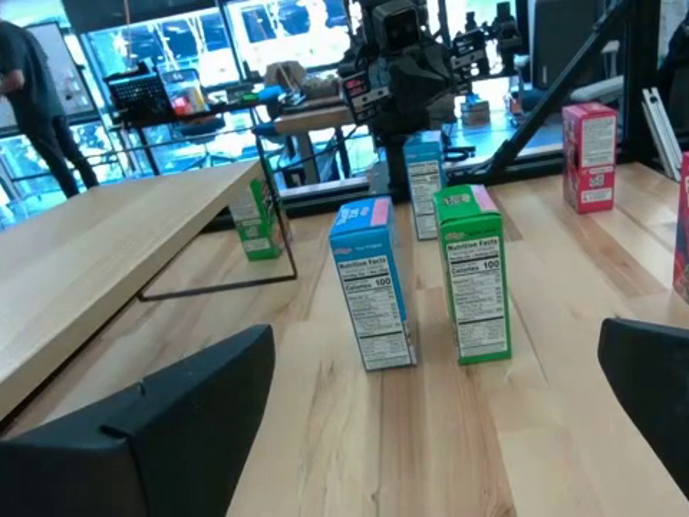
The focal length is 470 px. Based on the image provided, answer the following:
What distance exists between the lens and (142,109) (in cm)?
366.3

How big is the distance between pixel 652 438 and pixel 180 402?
0.085m

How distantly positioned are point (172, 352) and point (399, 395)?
10.35 inches

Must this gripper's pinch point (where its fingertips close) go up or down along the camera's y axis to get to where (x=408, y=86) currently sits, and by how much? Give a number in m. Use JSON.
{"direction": "up", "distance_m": 0.226}

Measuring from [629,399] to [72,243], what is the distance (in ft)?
1.239

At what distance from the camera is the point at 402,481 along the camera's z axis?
29.7cm

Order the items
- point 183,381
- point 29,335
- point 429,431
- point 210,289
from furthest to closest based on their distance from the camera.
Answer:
1. point 210,289
2. point 429,431
3. point 29,335
4. point 183,381

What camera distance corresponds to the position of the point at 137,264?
289mm

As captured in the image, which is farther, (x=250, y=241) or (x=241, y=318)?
(x=250, y=241)

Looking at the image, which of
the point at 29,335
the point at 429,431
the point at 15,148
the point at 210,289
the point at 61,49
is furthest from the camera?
the point at 15,148

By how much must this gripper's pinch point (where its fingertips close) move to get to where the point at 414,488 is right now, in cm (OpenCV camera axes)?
(2.3, 12.7, 18.3)

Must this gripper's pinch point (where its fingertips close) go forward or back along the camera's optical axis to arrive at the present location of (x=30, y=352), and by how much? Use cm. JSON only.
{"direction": "forward", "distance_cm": 10.5}

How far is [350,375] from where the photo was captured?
40.0 cm

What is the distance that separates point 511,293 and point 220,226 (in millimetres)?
552

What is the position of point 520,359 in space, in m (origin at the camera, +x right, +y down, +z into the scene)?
(0.143, 0.082, 0.364)

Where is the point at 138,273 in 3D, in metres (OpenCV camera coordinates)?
(-0.121, 0.009, 0.287)

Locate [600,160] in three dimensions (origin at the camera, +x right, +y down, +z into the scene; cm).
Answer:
(31.6, -12.2, 54.4)

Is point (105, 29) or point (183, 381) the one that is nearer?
point (183, 381)

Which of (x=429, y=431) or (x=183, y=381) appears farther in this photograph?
(x=429, y=431)

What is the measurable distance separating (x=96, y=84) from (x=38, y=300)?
4.522m

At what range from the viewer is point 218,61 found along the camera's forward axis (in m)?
3.965

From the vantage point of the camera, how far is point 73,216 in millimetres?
448

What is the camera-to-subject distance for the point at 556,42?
2835 mm

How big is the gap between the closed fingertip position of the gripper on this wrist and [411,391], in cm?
27.2

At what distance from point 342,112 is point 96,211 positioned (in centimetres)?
209.2

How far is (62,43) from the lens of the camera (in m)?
3.920

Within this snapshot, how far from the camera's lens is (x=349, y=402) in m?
0.370
